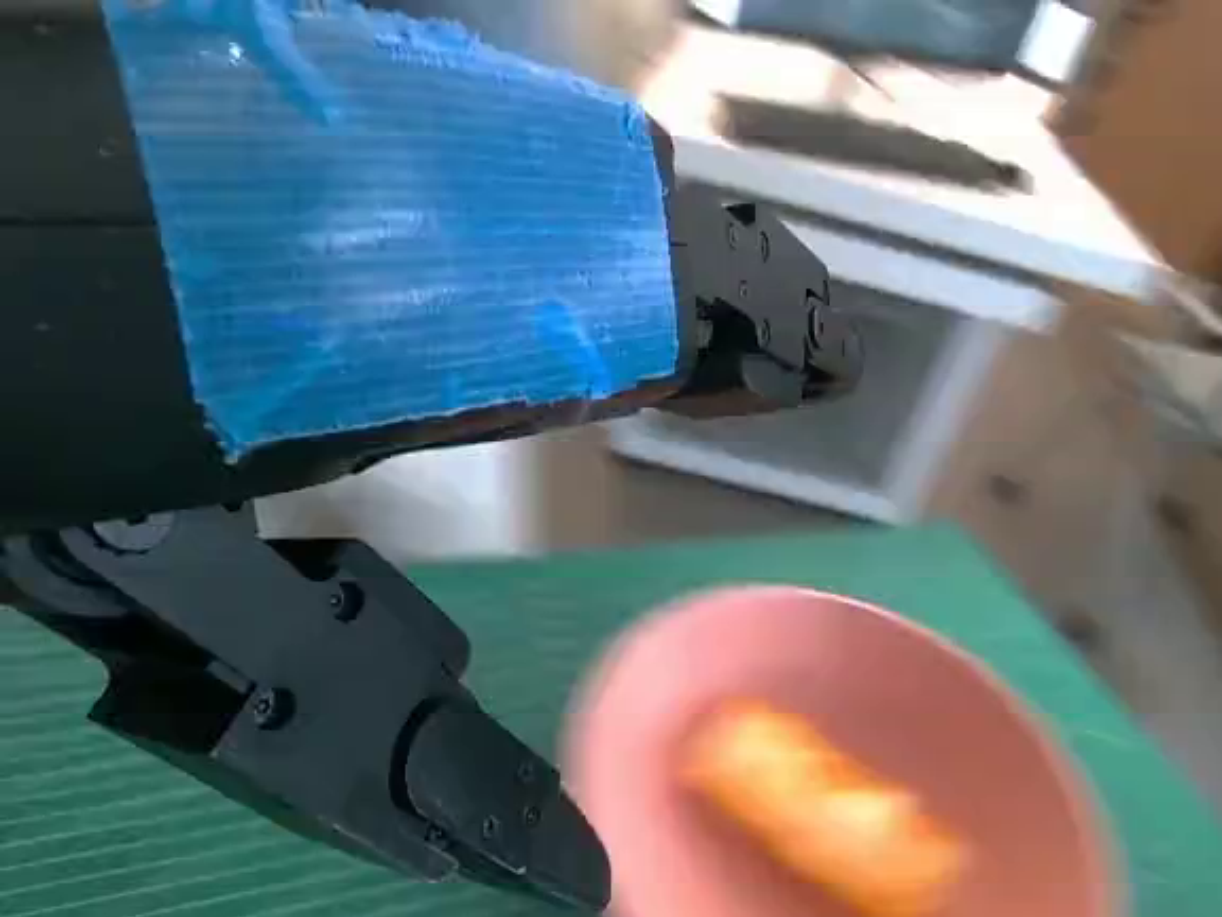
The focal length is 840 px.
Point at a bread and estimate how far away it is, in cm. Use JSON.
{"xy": [836, 822], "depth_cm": 33.0}
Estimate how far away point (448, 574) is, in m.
0.465
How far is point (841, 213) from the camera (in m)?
1.193
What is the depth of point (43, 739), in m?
0.341
